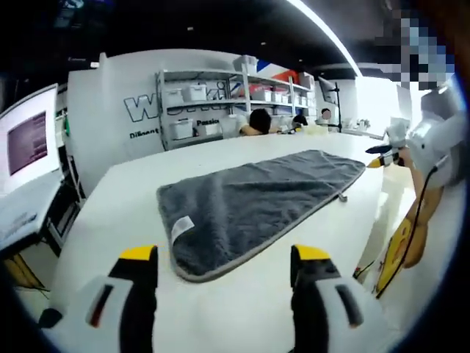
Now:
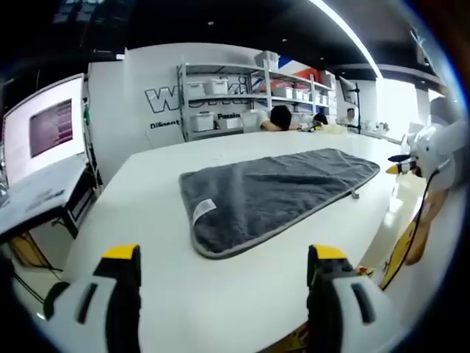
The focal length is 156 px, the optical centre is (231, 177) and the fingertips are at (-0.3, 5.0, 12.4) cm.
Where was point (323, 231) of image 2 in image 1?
[312, 241]
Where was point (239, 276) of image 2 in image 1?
[224, 299]
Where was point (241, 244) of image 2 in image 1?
[224, 265]
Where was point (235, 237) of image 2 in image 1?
[217, 257]
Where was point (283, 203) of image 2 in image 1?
[267, 214]
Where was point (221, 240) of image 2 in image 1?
[202, 262]
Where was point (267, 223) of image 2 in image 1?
[251, 239]
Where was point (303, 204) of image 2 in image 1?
[289, 213]
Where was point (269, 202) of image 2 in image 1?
[252, 214]
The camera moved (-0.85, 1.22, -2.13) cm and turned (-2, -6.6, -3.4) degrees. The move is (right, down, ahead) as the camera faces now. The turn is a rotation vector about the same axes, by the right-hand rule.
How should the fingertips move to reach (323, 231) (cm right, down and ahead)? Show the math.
In image 1: (312, 241)
Lens distortion: too large to triangulate
Depth by eye ≈ 20.9 cm
Right of the camera ≈ 14.9 cm
Down from the camera ≈ 8.8 cm
From the fingertips = (right, down, depth) - fingertips = (14.9, 8.8, 20.9) - (-0.3, 5.0, 12.4) = (15.2, 3.8, 8.5) cm
Would closing now pinch that exact spot? no
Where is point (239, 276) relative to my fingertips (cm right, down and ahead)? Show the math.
In image 1: (224, 299)
Lens distortion: too large to triangulate
Depth by eye ≈ 15.8 cm
Right of the camera ≈ 0.9 cm
Down from the camera ≈ 11.8 cm
From the fingertips = (right, down, depth) - fingertips = (0.9, 11.8, 15.8) - (-0.3, 5.0, 12.4) = (1.2, 6.8, 3.4) cm
Would closing now pinch that exact spot? no
